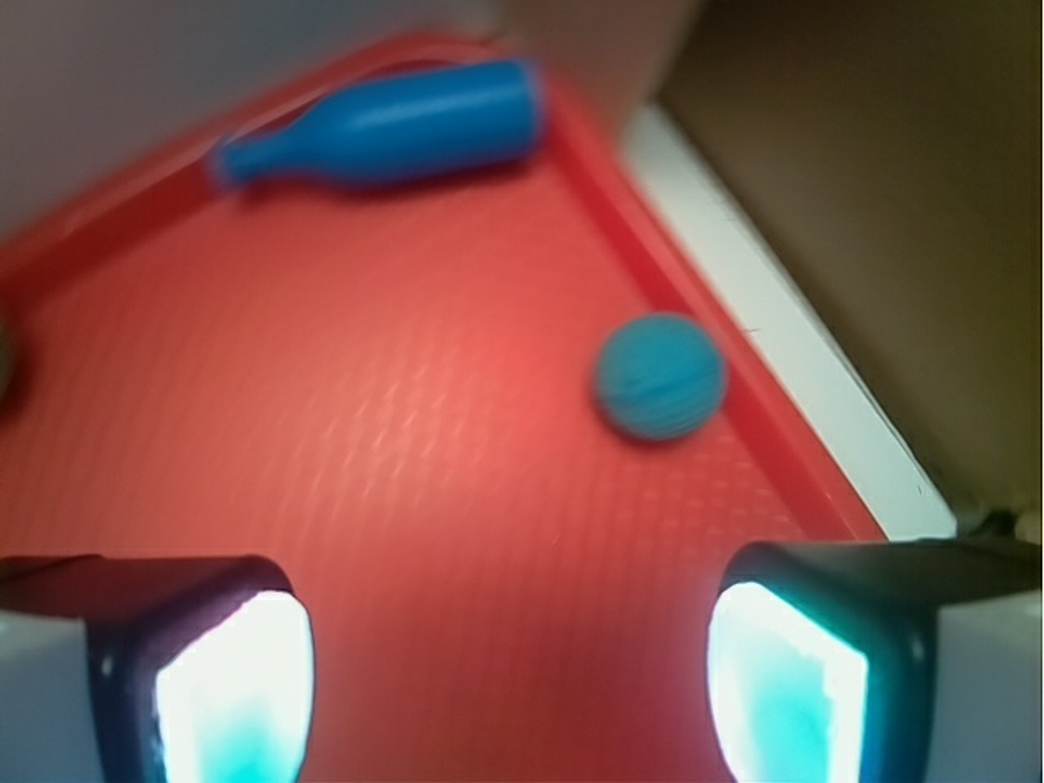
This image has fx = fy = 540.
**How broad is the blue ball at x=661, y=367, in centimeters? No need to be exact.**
4 centimeters

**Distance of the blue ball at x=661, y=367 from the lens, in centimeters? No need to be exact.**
16 centimeters

